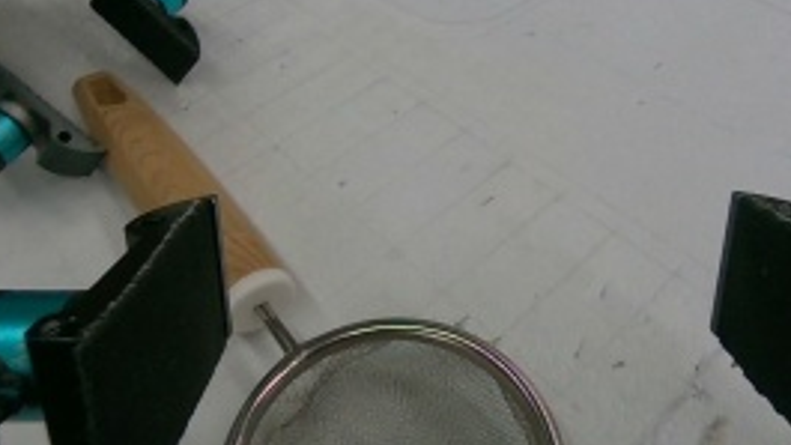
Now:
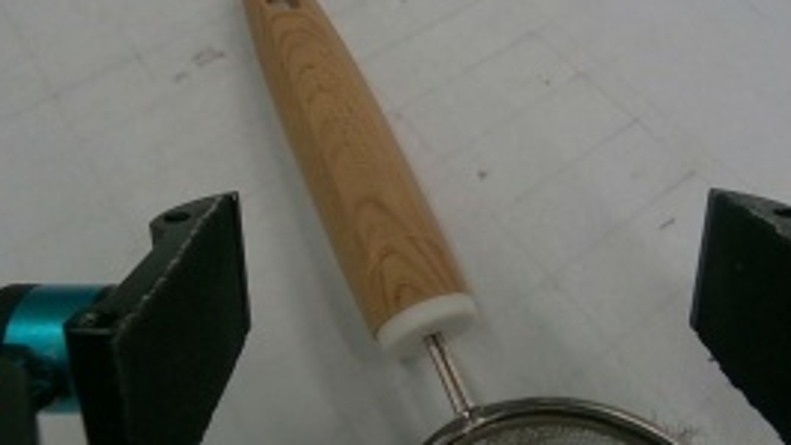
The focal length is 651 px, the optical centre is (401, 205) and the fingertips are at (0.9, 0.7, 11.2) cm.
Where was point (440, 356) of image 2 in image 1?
[272, 322]
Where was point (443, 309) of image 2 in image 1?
[259, 281]
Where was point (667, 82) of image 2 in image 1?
[489, 100]
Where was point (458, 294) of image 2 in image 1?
[271, 269]
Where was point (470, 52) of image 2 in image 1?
[334, 97]
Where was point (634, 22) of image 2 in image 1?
[464, 61]
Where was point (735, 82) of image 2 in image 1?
[543, 94]
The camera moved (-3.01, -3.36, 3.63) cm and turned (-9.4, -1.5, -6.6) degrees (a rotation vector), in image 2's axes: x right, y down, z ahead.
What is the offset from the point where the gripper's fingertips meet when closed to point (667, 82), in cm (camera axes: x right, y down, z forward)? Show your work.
Match in image 1: (489, 100)
Lens distortion: small
Without the rotation = (489, 100) rotated by (9.4, 1.5, 6.6) degrees = (529, -2)
Shift in x = 529 − 667 = -138 px
Pixels from centre = 529 − 401 = 128 px
Depth = (focal length × move right − pixels from centre × move ahead) / shift = (651 × (-3.01) − 128 × 3.63) / (-138) = (-1959.51 − 464.64) / (-138) = -2424.15 / (-138) = 17.6 cm
Right of the camera = (x − centre x) × depth / focal length = (667 − 401) × 17.6 / 651 = 7.2 cm
Down from the camera = (y − centre y) × depth / focal length = (82 − 205) × 17.6 / 651 = -3.3 cm
From the fingertips = (right, down, depth) − fingertips = (7.2, -3.3, 17.6) − (0.9, 0.7, 11.2) = (6.3, -4.0, 6.4) cm
Between the fingers? no
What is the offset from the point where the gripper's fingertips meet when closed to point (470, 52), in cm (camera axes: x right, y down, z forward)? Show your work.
Match in image 1: (334, 97)
Lens distortion: small
Without the rotation = (334, 97) rotated by (9.4, 1.5, 6.6) degrees = (368, -23)
Shift in x = 368 − 470 = -102 px
Pixels from centre = 368 − 401 = -33 px
Depth = (focal length × move right − pixels from centre × move ahead) / shift = (651 × (-3.01) − (-33) × 3.63) / (-102) = (-1959.51 − (-119.79)) / (-102) = -1839.72 / (-102) = 18.0 cm
Right of the camera = (x − centre x) × depth / focal length = (470 − 401) × 18.0 / 651 = 1.9 cm
Down from the camera = (y − centre y) × depth / focal length = (52 − 205) × 18.0 / 651 = -4.2 cm
From the fingertips = (right, down, depth) − fingertips = (1.9, -4.2, 18.0) − (0.9, 0.7, 11.2) = (1.0, -4.9, 6.8) cm
Between the fingers? no
